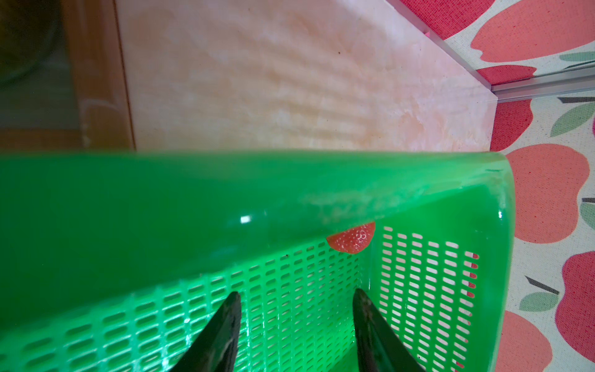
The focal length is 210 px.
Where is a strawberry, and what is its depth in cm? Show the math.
Pixel: (353, 240)
Endpoints: (333, 248), (373, 234)
Size in the image = √((373 - 333)² + (248 - 234)²) = 42 px
Actual size ≈ 3.1 cm
Distance from the camera = focal length × actual size / size in the image = 210 × 3.1 / 42 = 15.5 cm
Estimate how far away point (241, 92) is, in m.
0.122
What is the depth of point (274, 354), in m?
0.155
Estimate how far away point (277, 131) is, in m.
0.139
